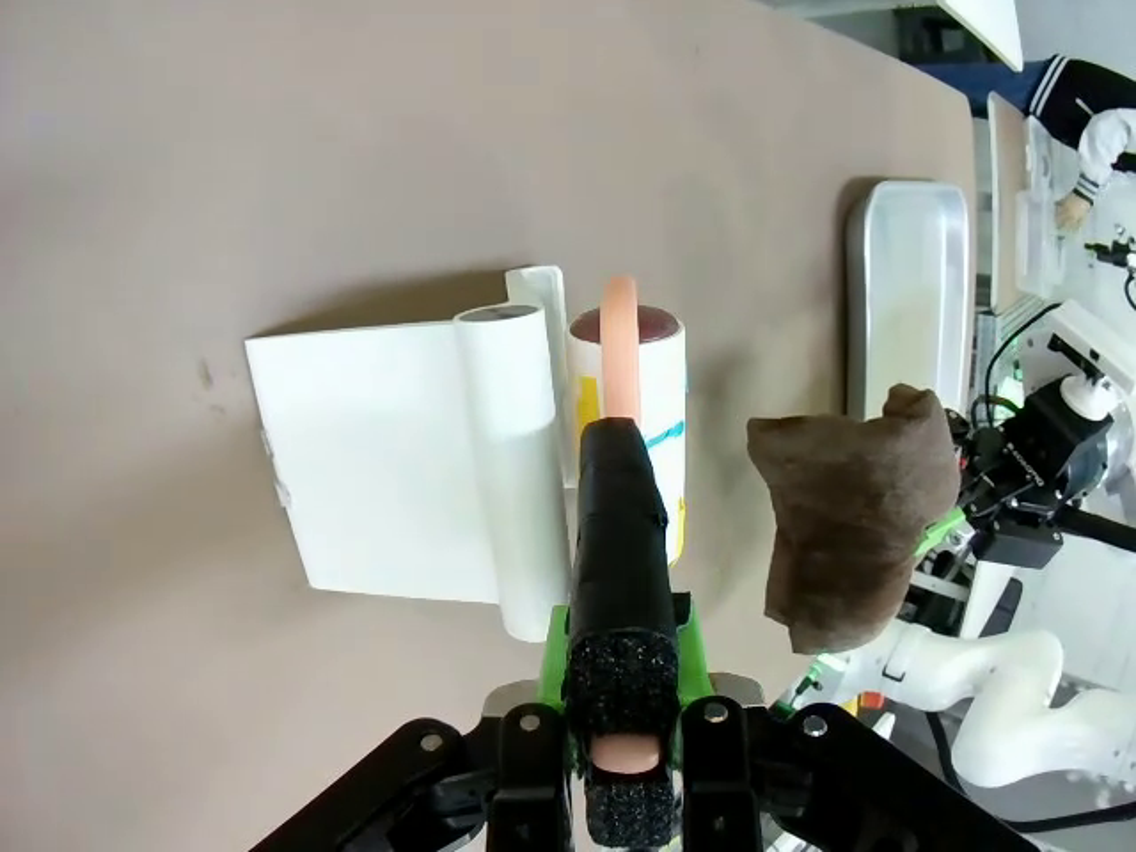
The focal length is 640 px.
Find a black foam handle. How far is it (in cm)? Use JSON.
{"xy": [622, 581], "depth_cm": 12.2}
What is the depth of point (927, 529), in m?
0.331
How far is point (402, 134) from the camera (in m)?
0.228
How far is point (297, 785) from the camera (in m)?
0.255
